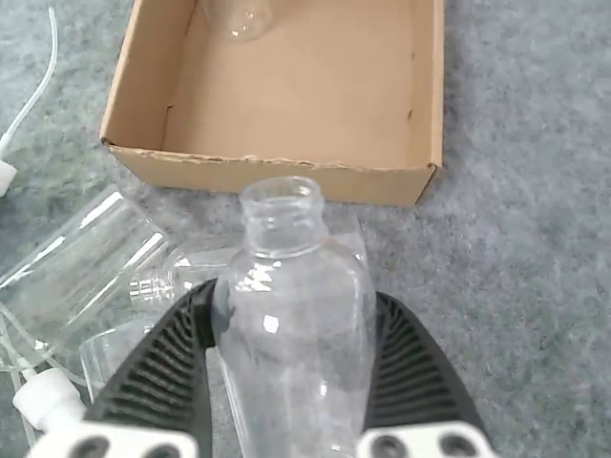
Operator: I need to know which is nearer the camera, point <574, 35> or point <76, 336>.
A: point <574, 35>
B: point <76, 336>
Robot: B: point <76, 336>
Operator: Calculate the distance from point <377, 247> to point <92, 146>.
A: 18 cm
B: 26 cm
Robot: A: 18 cm
Operator: Distance of point <377, 247> from the lens?
A: 44 cm
B: 24 cm
C: 84 cm
D: 157 cm
Robot: B: 24 cm
Operator: ok so point <9, 84> and point <103, 357>, which one is further away from the camera in this shot
A: point <9, 84>
B: point <103, 357>
Robot: A: point <9, 84>
Operator: Work out how far point <92, 146> is from the camera's viewpoint.
A: 26 cm
B: 6 cm
C: 13 cm
Robot: A: 26 cm
Operator: How much distance separates the camera from point <432, 269>?
A: 23 cm
B: 40 cm
Robot: A: 23 cm
Operator: Distance, point <9, 84> to point <103, 357>?
A: 14 cm
B: 20 cm
C: 10 cm
Robot: B: 20 cm
